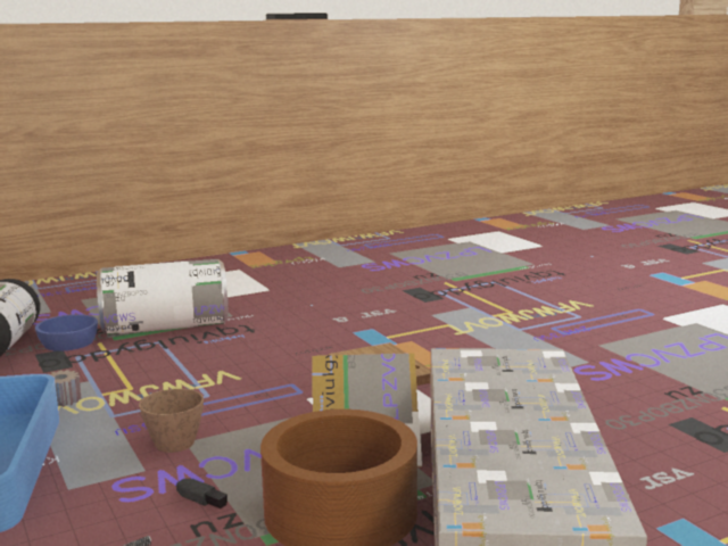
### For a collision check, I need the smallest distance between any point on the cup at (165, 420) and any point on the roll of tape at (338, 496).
8.6 centimetres

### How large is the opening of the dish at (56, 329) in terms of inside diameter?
5.1 centimetres

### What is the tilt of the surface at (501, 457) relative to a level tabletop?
0°

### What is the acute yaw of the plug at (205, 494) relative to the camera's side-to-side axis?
35°

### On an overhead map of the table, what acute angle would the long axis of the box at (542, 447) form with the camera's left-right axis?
87°

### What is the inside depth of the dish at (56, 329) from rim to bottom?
1.5 centimetres

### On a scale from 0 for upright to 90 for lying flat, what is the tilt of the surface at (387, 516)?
0°

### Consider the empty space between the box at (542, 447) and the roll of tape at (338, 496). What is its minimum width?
1.0 centimetres

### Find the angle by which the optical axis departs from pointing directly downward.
74°

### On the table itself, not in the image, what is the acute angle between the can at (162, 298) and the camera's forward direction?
76°

